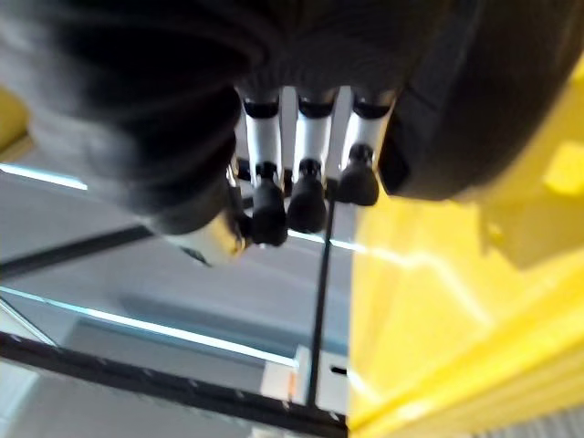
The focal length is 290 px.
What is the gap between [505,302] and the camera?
0.126 metres

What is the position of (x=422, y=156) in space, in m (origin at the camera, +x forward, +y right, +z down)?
(0.132, 0.066, -0.035)

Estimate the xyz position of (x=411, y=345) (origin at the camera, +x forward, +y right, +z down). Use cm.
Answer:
(21.7, 10.0, 8.5)

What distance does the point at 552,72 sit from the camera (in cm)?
9.5

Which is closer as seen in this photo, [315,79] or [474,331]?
[315,79]

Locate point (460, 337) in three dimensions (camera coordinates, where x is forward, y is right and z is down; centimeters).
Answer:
(15.5, 9.8, 5.7)

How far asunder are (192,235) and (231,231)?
0.014 m

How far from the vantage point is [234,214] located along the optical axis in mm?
91

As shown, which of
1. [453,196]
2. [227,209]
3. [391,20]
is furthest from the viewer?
[453,196]

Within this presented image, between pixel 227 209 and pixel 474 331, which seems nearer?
pixel 227 209

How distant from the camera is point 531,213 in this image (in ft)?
0.380

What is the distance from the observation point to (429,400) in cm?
17.6

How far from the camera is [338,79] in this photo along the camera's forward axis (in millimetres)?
74

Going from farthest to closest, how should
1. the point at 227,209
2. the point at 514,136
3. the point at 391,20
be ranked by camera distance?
the point at 514,136 → the point at 227,209 → the point at 391,20

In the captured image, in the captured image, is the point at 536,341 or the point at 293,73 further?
the point at 536,341

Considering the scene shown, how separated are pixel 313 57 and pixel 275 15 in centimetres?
1.5

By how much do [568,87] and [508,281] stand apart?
0.077m

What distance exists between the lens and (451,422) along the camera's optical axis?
0.623 feet

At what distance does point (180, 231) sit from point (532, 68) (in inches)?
4.91

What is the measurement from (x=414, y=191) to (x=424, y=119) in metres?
0.039

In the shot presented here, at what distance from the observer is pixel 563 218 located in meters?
0.101

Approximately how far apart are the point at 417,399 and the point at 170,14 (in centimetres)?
23.3

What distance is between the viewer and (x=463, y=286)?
16.1 cm
